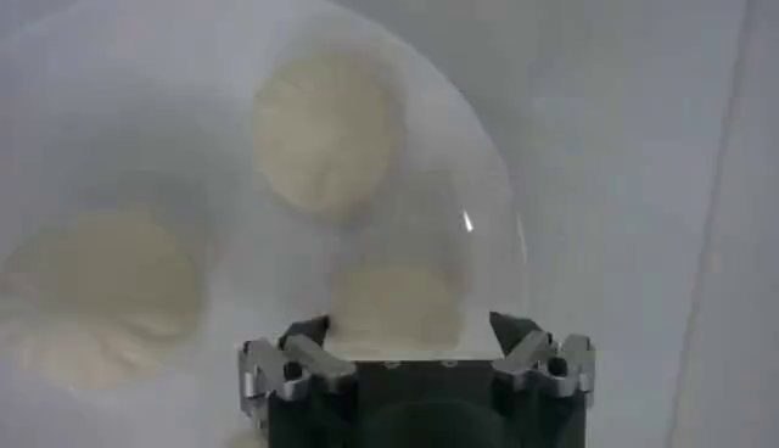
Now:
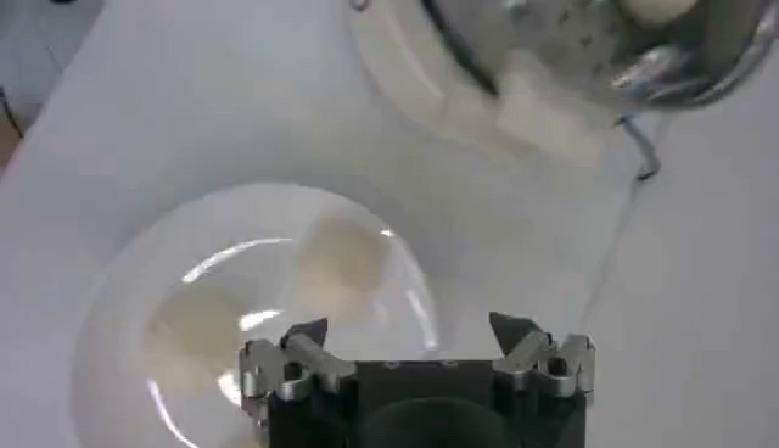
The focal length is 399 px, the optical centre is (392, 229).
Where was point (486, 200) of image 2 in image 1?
out of view
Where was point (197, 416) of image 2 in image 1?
[160, 421]
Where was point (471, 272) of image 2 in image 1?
[545, 108]
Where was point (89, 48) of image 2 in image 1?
out of view
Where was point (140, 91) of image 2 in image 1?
out of view
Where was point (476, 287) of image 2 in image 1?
[558, 133]
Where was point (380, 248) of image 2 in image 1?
[390, 79]
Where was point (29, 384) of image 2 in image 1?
out of view
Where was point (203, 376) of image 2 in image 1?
[150, 355]
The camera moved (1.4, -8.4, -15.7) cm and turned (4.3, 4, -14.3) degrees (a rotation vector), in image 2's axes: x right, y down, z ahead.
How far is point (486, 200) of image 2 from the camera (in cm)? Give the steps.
In image 1: out of view, so can't triangulate
Depth by eye ≈ 44.8 cm
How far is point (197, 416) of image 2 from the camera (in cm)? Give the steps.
In image 1: (160, 421)
Lens distortion: small
Without the rotation = (160, 421) rotated by (-4.3, -4, 14.3) degrees = (63, 396)
Shift in x = 63 - 197 = -134 px
Pixels from centre = 63 - 392 = -329 px
Depth = (focal length × move right - pixels from centre × move ahead) / shift = (399 × 1.4 - (-329) × (-15.7)) / (-134) = (558.6 - 5165.3) / (-134) = -4606.7 / (-134) = 34.4 cm
